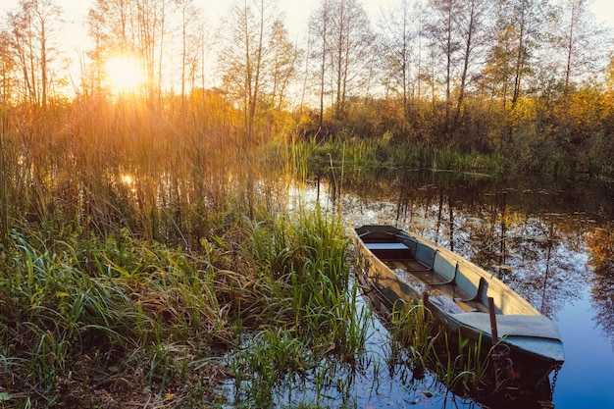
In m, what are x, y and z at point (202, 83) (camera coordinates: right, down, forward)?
(-1.27, -1.47, 4.95)

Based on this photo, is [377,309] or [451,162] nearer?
[377,309]

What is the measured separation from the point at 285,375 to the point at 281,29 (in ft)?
21.6

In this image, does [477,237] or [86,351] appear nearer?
[86,351]

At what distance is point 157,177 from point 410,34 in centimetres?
2007

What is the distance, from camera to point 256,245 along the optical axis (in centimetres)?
400

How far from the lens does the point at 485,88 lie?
63.2 ft

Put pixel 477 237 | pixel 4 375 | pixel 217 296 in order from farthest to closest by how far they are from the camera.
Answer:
pixel 477 237 > pixel 217 296 > pixel 4 375

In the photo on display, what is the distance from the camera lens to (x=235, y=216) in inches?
185

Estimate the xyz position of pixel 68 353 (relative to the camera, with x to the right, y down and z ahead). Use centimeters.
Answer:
(-154, 96, 262)

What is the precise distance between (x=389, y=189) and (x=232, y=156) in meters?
9.35

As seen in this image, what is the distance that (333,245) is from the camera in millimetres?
4223

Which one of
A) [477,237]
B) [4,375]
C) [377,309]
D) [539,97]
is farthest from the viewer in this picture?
[539,97]

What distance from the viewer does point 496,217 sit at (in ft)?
31.8

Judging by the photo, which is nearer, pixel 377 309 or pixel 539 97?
pixel 377 309

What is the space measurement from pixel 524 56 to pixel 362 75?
348 inches

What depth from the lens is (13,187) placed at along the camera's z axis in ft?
10.8

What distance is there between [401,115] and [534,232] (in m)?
13.6

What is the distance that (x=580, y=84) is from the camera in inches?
719

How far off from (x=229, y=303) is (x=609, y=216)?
10.3m

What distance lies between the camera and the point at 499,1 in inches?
747

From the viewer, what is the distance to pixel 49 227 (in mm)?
3439

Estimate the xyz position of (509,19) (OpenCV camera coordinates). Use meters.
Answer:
(9.63, -8.81, 19.34)
